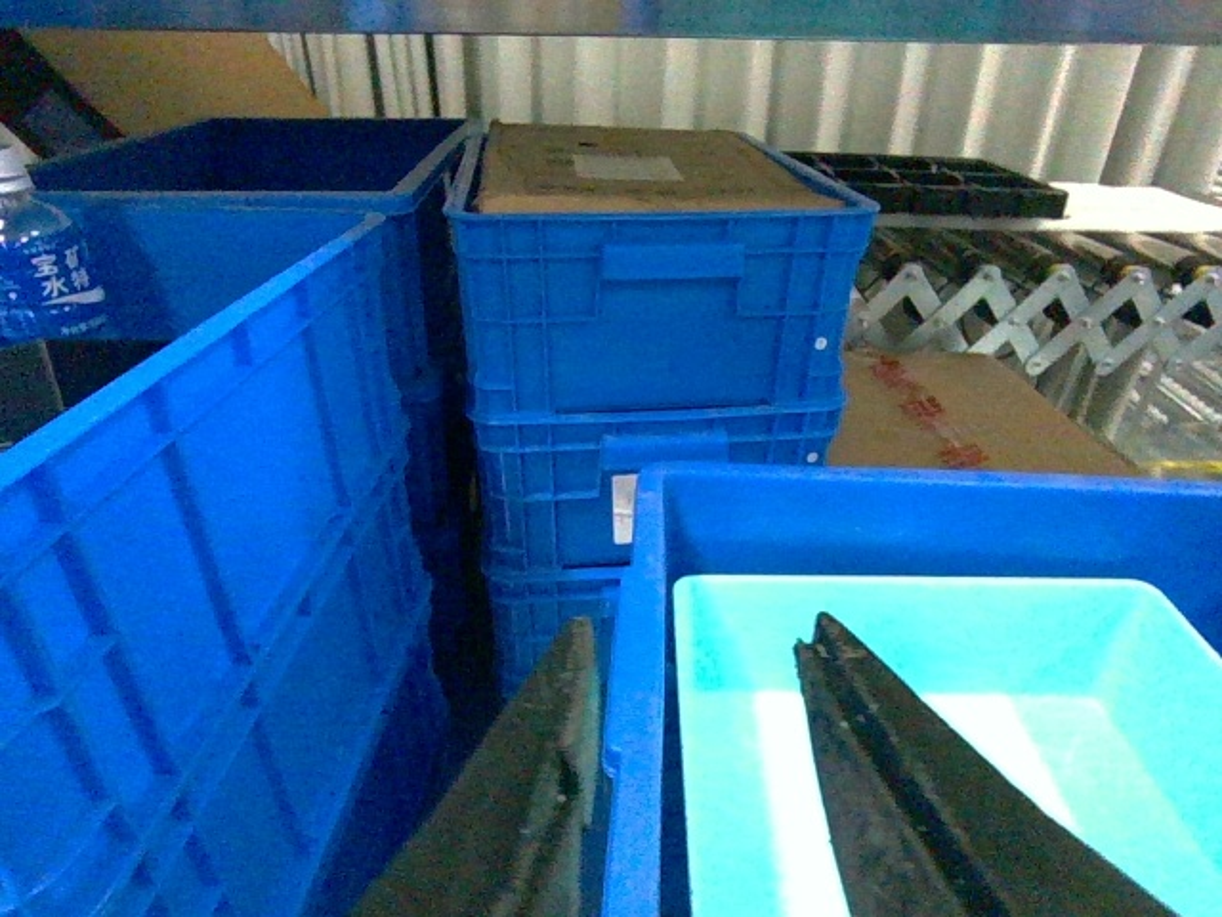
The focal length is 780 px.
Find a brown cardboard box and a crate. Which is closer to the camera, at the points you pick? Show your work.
Brown cardboard box: pixel (541, 167), depth ≈ 67.7 cm
Crate: pixel (592, 310), depth ≈ 57.1 cm
Compare the depths: 57.1 < 67.7
Closer: crate
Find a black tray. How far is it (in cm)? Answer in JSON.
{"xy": [905, 191], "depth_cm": 115.0}
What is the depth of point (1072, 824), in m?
0.460
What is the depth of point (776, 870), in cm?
42.5
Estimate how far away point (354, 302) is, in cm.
47.7
